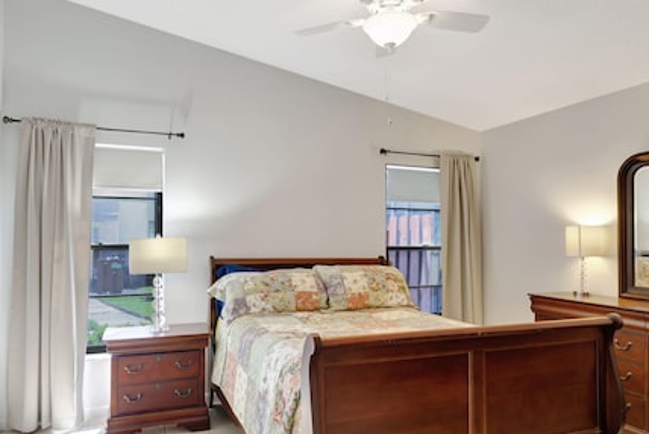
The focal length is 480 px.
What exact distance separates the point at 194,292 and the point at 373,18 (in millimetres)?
2478

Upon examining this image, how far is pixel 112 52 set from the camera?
3639mm

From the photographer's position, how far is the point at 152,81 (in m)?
3.74

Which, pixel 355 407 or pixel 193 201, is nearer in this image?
pixel 355 407

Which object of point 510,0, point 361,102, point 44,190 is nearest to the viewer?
point 510,0

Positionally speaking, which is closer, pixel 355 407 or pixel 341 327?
pixel 355 407

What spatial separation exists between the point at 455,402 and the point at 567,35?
2304 mm

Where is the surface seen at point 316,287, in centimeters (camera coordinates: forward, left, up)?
(365, 7, -54)

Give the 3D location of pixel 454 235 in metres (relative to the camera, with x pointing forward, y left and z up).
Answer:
(4.64, -1.23, -0.18)

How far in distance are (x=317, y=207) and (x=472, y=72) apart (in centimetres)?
164

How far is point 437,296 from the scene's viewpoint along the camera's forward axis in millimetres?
4766

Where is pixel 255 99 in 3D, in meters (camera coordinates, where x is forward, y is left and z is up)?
(4.07, 0.59, 0.99)

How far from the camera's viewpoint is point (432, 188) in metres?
4.79

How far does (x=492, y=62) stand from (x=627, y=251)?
1652mm

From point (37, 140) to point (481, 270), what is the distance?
4.00m

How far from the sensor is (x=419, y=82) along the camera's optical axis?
3981 millimetres

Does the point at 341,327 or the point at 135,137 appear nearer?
the point at 341,327

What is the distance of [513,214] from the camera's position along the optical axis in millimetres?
4526

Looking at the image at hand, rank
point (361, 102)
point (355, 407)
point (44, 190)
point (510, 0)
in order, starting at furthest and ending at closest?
1. point (361, 102)
2. point (44, 190)
3. point (510, 0)
4. point (355, 407)

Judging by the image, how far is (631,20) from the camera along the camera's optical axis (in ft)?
9.08

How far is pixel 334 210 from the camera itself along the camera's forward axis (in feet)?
14.2

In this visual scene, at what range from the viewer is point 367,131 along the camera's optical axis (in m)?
4.48

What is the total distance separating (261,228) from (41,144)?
1.73m
